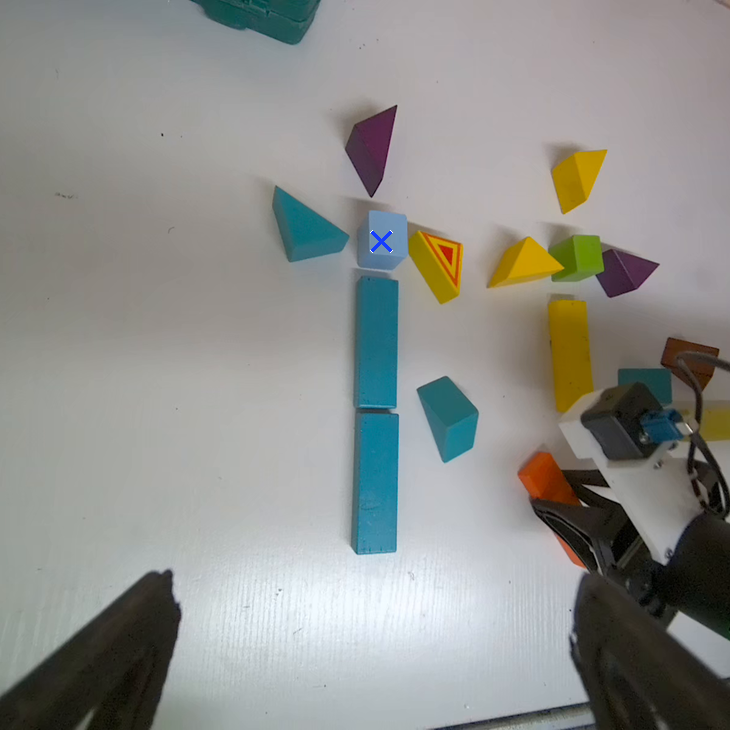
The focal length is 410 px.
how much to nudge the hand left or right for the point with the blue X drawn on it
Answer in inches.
right 0.2
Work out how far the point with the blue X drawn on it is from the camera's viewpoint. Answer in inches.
11.3
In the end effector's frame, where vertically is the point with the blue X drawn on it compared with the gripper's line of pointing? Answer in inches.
up 1.2
